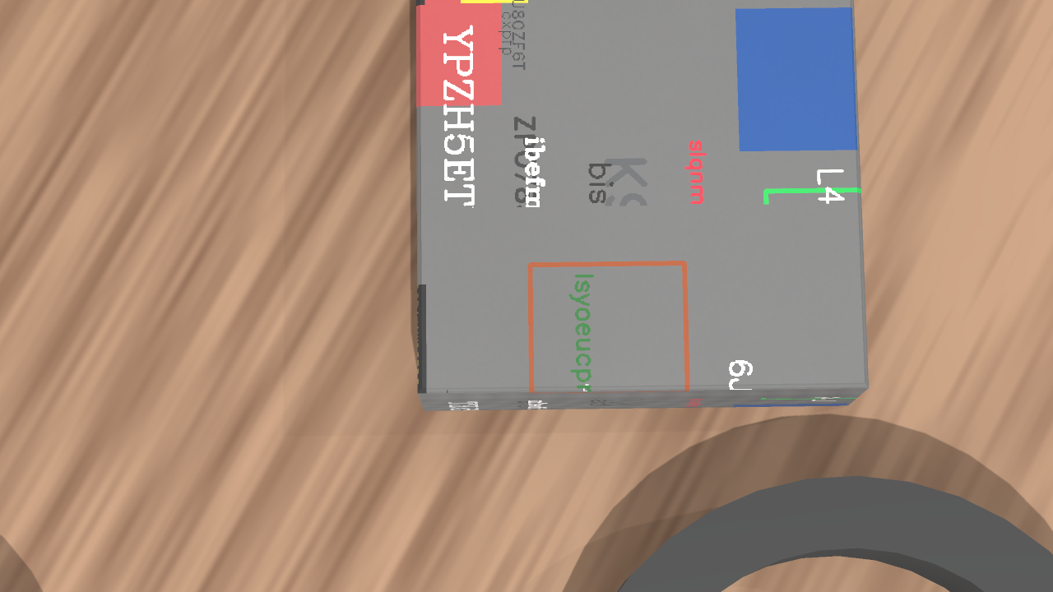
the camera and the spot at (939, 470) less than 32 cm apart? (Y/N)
N.
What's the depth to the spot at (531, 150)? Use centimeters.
39.0 cm.
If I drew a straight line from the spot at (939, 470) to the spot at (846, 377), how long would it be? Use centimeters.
3.6 cm.
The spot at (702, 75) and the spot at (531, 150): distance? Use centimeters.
3.3 cm.
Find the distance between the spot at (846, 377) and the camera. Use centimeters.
38.3 cm.
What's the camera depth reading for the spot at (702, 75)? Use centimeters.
39.3 cm.
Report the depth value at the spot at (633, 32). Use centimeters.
39.4 cm.
